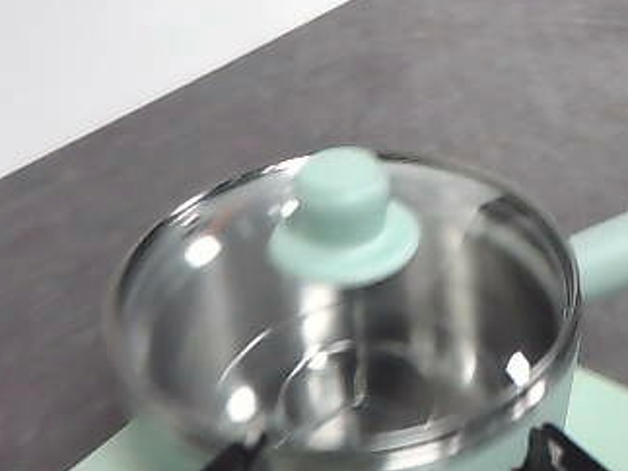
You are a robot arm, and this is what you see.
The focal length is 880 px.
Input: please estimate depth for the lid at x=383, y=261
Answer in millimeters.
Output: 285 mm
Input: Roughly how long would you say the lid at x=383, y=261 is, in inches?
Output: 6.2 in
